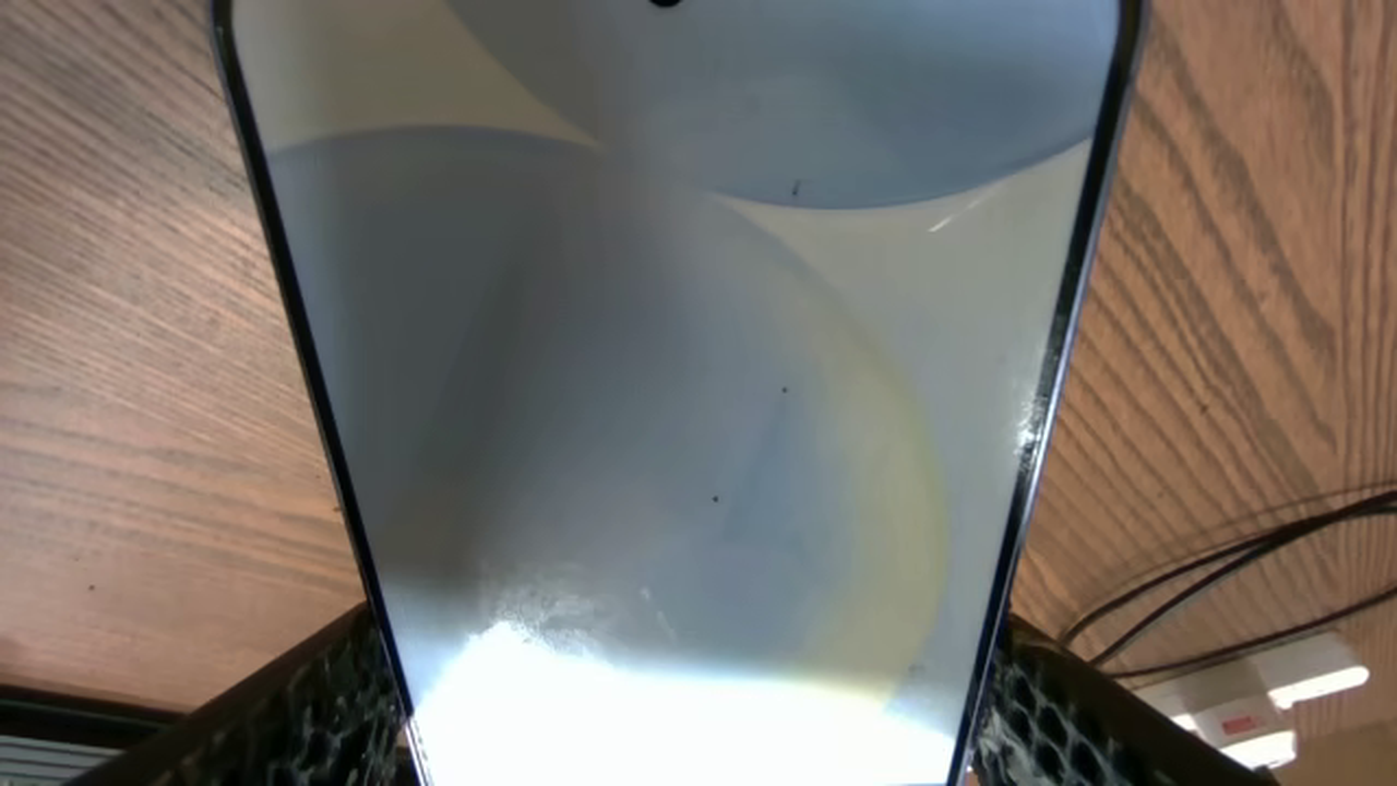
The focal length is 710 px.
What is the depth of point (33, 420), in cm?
18.5
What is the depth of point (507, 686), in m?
0.08
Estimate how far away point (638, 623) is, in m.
0.08
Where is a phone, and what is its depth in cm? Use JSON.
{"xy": [682, 232], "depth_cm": 6.2}
